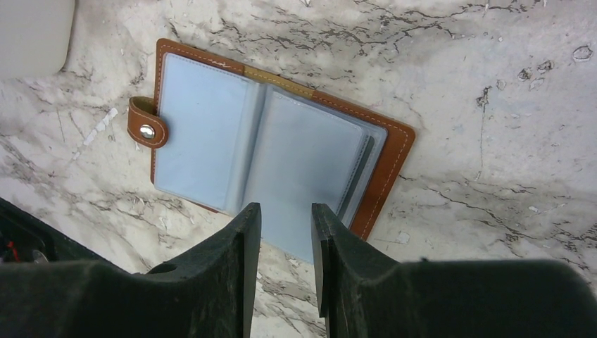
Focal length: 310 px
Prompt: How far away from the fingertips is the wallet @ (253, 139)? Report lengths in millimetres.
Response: 54 mm.

